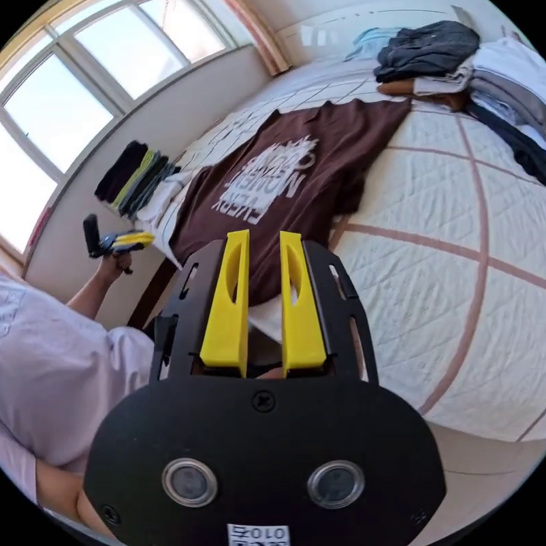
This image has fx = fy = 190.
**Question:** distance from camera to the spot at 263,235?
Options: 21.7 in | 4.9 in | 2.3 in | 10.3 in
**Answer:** 10.3 in

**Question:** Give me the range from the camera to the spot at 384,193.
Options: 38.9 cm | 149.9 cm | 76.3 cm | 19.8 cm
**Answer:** 19.8 cm

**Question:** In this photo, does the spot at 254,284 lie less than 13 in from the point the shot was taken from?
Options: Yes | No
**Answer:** Yes

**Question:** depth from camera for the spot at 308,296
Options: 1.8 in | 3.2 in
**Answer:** 3.2 in

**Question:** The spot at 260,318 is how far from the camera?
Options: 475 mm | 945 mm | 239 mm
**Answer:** 239 mm

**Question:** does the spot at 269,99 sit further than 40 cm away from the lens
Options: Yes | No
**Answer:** Yes

